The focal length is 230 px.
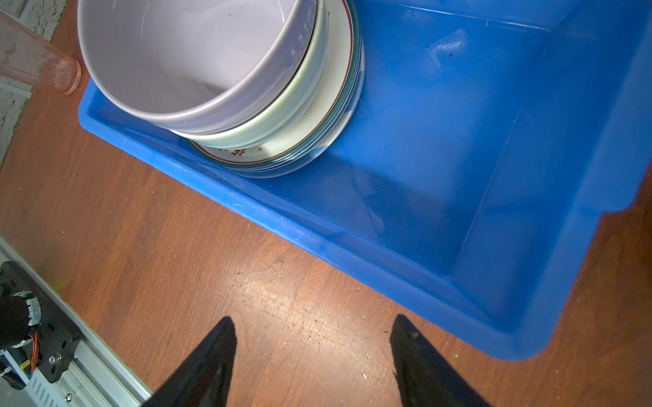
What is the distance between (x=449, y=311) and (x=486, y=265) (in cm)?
6.0

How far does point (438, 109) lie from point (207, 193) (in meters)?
0.21

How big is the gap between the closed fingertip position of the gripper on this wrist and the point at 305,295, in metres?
0.14

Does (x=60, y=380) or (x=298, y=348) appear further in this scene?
(x=60, y=380)

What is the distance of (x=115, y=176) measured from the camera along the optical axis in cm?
32.7

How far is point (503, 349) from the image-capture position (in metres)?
0.10

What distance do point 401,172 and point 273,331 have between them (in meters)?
0.20

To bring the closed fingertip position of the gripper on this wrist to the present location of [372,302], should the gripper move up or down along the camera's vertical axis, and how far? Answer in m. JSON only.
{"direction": "down", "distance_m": 0.040}

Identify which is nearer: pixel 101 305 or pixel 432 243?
pixel 432 243

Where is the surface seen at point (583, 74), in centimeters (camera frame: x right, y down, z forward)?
(15.7, -6.7, 13.2)

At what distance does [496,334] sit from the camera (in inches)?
4.18

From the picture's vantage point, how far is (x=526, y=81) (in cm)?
19.1

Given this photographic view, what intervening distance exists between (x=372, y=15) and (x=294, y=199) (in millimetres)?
195

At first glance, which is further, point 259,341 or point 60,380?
point 60,380

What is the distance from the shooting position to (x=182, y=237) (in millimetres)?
283

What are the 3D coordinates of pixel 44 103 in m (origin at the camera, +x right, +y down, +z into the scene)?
(-0.466, -0.156, 0.396)

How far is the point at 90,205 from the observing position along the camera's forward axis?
33.6 centimetres

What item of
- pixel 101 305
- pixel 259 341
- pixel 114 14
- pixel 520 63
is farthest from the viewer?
pixel 101 305

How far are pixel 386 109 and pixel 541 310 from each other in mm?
178

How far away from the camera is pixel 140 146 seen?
180 mm

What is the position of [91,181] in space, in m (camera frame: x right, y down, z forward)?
(-0.330, -0.024, 0.341)

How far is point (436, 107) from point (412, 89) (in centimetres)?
2.8

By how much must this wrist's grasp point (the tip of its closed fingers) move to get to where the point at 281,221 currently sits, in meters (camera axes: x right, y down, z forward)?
(-0.018, -0.037, 0.047)

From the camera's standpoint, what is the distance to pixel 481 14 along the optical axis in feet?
0.66

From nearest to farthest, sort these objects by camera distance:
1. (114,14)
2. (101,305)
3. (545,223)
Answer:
1. (545,223)
2. (114,14)
3. (101,305)

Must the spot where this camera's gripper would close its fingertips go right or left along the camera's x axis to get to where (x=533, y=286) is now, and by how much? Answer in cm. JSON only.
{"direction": "right", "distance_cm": 10.4}

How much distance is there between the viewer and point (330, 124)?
0.645ft
